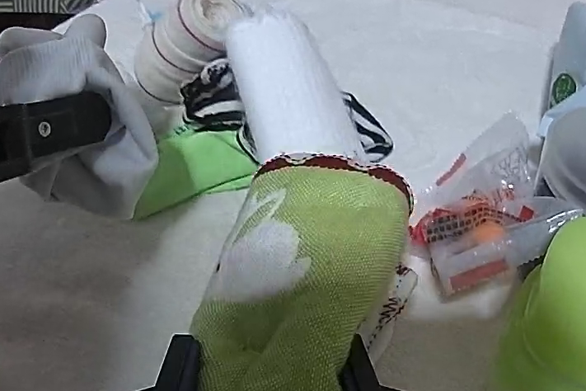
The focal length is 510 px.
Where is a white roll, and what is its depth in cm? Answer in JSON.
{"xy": [293, 102], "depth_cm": 19.3}
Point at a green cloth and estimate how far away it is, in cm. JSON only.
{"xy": [197, 162], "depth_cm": 23.9}
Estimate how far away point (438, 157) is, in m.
0.24
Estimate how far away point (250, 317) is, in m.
0.12
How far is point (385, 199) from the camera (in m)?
0.13
